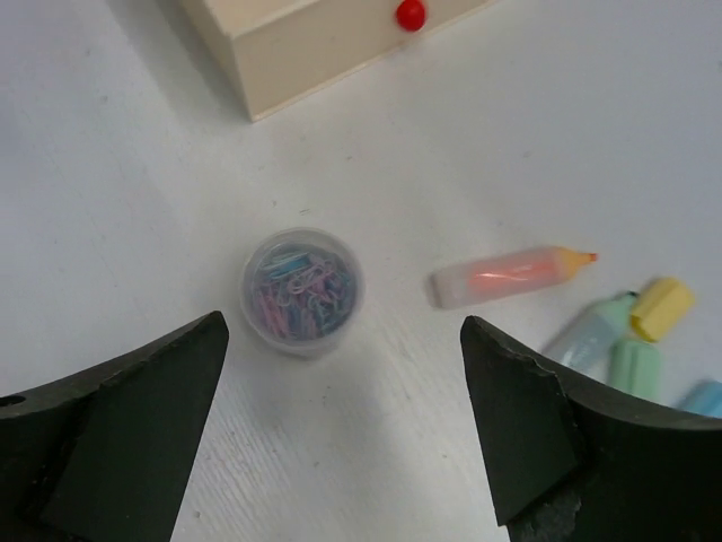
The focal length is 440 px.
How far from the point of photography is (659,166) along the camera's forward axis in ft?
0.98

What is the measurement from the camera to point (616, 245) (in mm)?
283

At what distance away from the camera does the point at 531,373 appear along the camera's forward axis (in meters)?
0.10

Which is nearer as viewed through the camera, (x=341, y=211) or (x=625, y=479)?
(x=625, y=479)

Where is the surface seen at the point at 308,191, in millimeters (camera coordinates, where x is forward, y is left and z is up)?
(270, 32, 53)

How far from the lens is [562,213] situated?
0.932 feet

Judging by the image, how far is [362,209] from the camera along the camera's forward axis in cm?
27.1

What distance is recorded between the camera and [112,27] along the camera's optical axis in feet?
0.92

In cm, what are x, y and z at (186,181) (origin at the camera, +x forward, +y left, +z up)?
(26.4, 10.5, 5.8)

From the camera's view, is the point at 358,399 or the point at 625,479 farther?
the point at 358,399

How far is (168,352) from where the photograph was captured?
10.9cm

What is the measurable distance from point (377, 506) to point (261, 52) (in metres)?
0.25

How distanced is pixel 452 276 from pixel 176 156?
0.593 feet

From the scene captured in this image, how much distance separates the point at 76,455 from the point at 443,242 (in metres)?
0.23

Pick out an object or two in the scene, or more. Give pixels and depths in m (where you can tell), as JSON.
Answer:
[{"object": "orange pastel stick", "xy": [508, 277], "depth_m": 0.259}, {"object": "small red round knob", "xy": [412, 15]}, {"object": "green sticks", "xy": [636, 370], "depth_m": 0.251}, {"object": "white table", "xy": [135, 169], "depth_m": 0.262}, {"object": "shallow pale beige wooden tray", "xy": [305, 45], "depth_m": 0.240}]

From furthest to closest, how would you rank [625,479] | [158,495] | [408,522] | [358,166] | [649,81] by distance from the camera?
[649,81], [358,166], [408,522], [158,495], [625,479]

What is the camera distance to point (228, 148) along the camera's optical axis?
0.888 feet

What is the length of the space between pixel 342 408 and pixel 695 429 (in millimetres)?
212
